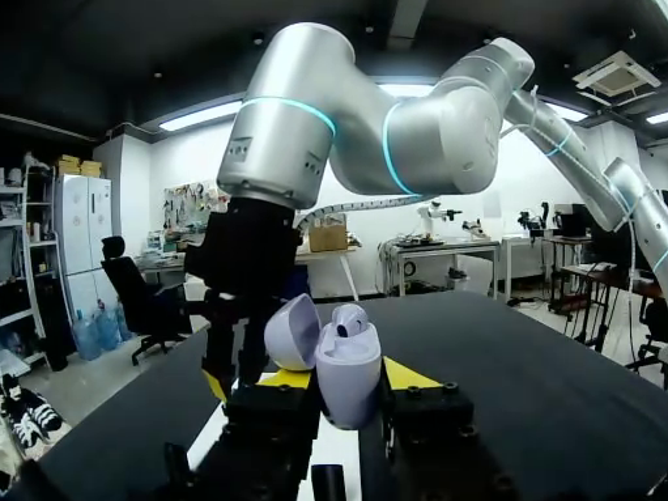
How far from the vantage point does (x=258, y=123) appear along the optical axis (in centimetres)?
20.3

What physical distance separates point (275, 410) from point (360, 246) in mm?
2791

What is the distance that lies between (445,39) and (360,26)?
1002 mm

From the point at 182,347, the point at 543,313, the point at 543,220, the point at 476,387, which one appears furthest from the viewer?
the point at 543,220

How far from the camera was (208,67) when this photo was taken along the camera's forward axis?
2.54 m

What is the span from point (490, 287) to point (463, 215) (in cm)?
81.8

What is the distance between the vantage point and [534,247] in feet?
9.62

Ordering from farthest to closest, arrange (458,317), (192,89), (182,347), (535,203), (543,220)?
1. (535,203)
2. (192,89)
3. (543,220)
4. (458,317)
5. (182,347)

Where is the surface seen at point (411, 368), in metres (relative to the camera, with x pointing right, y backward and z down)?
(0.104, -0.343, 0.161)

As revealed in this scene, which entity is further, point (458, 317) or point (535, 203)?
point (535, 203)

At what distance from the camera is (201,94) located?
2671 millimetres

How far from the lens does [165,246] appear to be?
3.17 m

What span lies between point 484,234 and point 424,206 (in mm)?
709

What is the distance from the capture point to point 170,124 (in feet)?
8.96

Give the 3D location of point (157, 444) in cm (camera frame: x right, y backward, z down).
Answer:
(-18.9, -18.9, 19.7)

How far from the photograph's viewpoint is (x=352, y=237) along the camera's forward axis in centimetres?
297.8

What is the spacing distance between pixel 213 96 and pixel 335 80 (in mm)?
3313

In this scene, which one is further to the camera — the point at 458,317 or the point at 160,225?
the point at 160,225

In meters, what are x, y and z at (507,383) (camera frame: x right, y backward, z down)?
(0.205, -0.254, 0.160)

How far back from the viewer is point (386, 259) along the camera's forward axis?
282.7 cm

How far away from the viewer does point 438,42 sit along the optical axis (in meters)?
2.37

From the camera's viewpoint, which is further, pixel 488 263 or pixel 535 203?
pixel 535 203

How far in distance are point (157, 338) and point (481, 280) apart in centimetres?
329.9
